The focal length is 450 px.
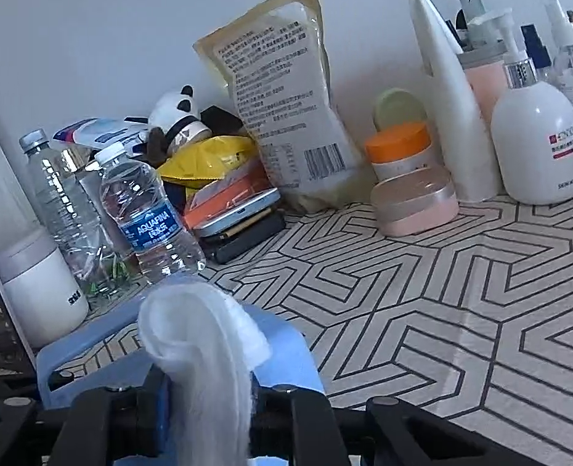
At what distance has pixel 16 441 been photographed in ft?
0.213

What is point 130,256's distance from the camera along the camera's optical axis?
1.702 feet

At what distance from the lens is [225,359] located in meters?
0.107

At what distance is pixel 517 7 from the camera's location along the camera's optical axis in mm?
381

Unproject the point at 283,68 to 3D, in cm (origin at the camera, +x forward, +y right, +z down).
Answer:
(42.7, 0.2, -15.9)

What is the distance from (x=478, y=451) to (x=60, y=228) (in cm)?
48.5

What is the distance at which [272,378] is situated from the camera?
0.172 meters

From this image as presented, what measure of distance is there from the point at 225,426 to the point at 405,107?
1.395 ft

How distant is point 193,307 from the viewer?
114 millimetres

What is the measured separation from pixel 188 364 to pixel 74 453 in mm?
48

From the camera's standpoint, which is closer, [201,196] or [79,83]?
[201,196]

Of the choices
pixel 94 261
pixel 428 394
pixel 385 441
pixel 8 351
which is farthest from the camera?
pixel 94 261

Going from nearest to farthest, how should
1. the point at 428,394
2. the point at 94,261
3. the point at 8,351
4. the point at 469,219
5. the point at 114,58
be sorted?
1. the point at 428,394
2. the point at 469,219
3. the point at 8,351
4. the point at 94,261
5. the point at 114,58

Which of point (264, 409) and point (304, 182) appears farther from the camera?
point (304, 182)

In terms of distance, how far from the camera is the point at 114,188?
0.418m

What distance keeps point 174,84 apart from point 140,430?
2.114ft

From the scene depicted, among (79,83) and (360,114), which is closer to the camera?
(360,114)

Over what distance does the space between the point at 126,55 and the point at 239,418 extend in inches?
27.68

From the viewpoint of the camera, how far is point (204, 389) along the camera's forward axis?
105 millimetres

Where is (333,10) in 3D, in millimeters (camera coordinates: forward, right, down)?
(488, 63, -256)

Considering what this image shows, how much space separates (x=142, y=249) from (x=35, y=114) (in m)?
0.628

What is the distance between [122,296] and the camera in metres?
0.487

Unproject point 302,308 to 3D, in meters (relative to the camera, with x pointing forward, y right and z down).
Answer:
(0.316, 0.012, 0.052)
